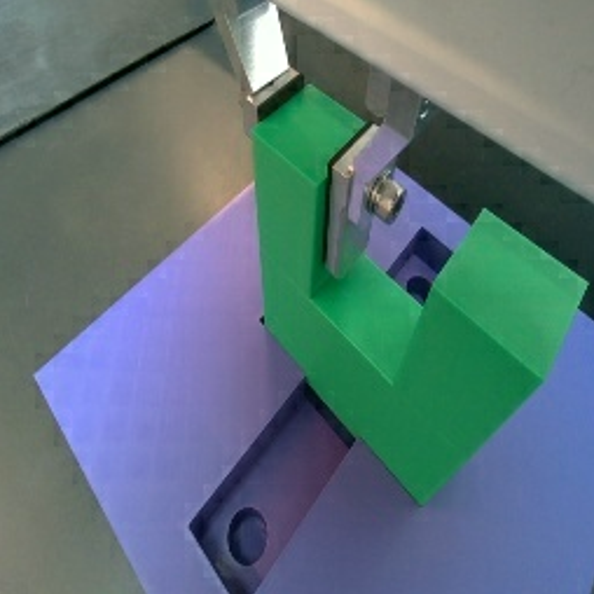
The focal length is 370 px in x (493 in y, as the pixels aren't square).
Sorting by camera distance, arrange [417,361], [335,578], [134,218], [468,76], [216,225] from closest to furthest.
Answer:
[468,76], [417,361], [335,578], [216,225], [134,218]

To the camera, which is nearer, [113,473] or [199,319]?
[113,473]

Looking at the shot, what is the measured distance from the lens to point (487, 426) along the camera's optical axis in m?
0.10

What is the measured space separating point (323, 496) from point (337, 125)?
0.12 meters

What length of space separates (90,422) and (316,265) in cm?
12.3

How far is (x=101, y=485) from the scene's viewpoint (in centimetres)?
15.9

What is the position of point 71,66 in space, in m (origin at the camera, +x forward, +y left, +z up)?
(0.355, 0.224, 0.172)

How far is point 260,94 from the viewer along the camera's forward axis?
0.416 ft

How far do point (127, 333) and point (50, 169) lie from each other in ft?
0.68

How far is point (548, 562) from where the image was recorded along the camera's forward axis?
0.15 m

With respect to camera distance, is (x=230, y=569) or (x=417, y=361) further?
(x=230, y=569)

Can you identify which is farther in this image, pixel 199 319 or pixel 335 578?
pixel 199 319

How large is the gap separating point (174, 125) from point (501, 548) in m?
0.35

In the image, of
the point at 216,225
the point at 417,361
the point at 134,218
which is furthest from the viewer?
the point at 134,218

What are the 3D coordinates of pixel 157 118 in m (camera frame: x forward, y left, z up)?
(0.355, 0.137, 0.132)

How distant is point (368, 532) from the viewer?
0.16 meters

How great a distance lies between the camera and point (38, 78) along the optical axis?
342 millimetres

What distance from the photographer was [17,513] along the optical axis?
0.660 ft

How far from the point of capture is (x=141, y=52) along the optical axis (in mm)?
390

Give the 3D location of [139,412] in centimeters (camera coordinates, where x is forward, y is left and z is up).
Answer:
(17.4, 7.6, -4.2)

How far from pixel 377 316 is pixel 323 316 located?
0.85 inches

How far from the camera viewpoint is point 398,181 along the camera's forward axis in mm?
250

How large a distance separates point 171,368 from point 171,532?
0.06m
